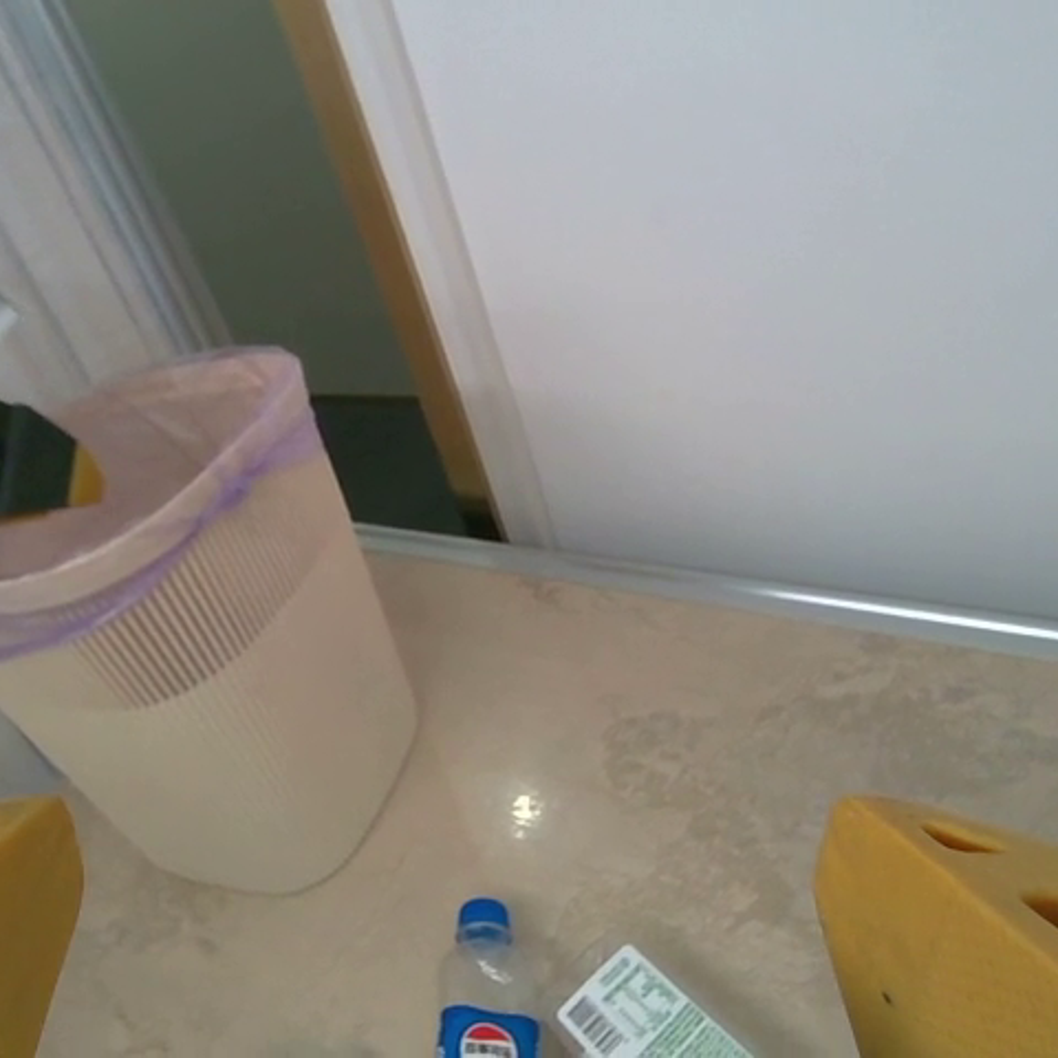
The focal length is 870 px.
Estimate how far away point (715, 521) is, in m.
0.778
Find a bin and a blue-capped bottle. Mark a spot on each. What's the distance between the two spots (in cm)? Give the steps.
Bin: pixel (181, 662), depth: about 47.0 cm
Blue-capped bottle: pixel (486, 1003), depth: about 43.7 cm
Offset in the image plane: about 23.4 cm
Depth offset = 47.0 - 43.7 = 3.3 cm
Straight-line distance = sqrt(offset in the image plane^2 + depth offset^2) = sqrt(23.4^2 + 3.3^2) = 23.6 cm
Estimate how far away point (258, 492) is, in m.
0.493
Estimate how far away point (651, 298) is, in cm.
68.0
